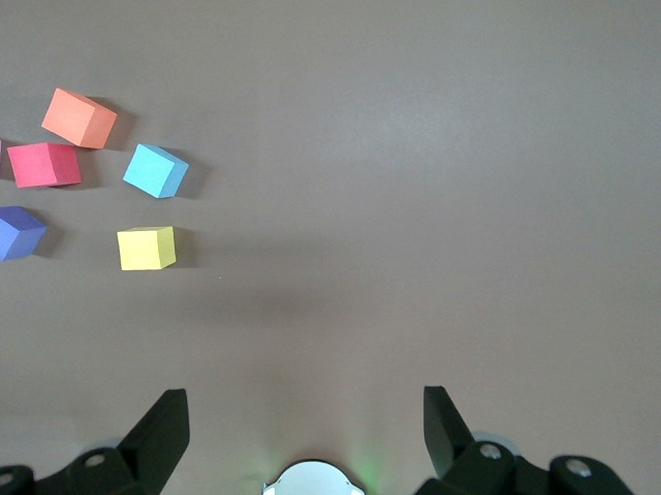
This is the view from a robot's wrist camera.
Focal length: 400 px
In this picture, how far from the camera is the point at (365, 460)?
(A) 36 cm
(B) 73 cm
Answer: B
Estimate how far from the lens the point at (33, 94) is.
(A) 63 cm
(B) 34 cm
(C) 116 cm
Answer: A
Is the point at (412, 337) nearer than 100 cm to the camera or not?
(A) Yes
(B) No
Answer: A
How far off is the point at (630, 121) from whoever took this picture?
(A) 61 cm
(B) 29 cm
(C) 43 cm
Answer: A
What's the distance to the point at (221, 94) from the camera position?
(A) 62 cm
(B) 34 cm
(C) 19 cm
(D) 112 cm
Answer: A
Estimate the distance that separates the point at (630, 121) and the point at (33, 94).
(A) 153 cm
(B) 94 cm
Answer: B
